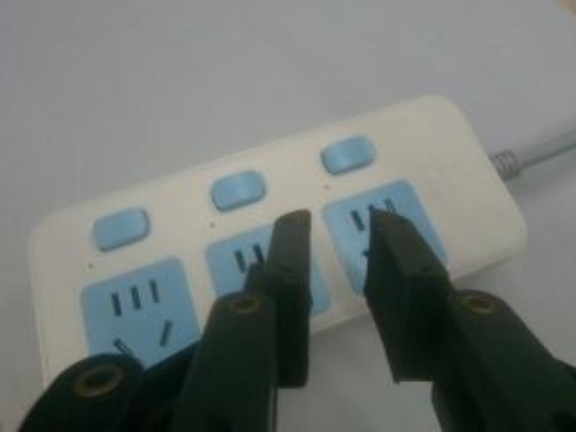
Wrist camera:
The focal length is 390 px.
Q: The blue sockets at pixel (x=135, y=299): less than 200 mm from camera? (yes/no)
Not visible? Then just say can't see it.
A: Yes.
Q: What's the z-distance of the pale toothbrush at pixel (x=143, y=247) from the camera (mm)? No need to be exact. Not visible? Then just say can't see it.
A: can't see it
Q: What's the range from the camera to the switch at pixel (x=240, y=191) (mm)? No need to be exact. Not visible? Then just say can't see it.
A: 141 mm.
